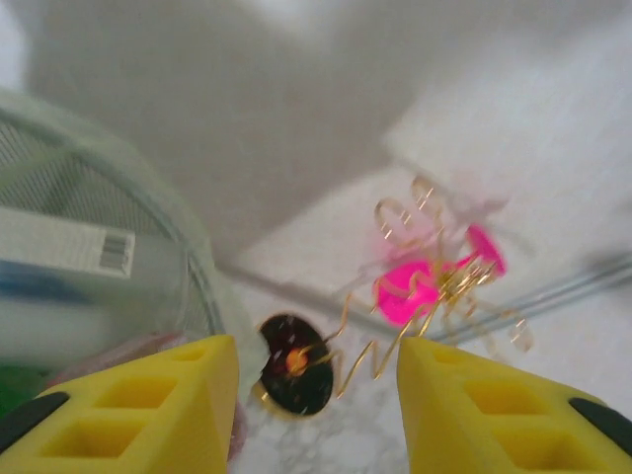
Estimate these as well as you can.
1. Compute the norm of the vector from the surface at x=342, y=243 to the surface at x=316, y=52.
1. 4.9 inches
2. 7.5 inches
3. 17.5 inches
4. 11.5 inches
4
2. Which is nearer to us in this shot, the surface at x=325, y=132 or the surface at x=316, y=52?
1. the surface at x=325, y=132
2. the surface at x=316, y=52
2
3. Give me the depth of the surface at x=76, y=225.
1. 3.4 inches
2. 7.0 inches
2
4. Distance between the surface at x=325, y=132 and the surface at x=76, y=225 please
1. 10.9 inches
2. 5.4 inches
1
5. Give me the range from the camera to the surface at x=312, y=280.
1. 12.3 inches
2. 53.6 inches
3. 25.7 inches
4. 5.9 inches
3
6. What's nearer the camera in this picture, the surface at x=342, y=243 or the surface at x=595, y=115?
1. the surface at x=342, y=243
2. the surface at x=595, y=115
2
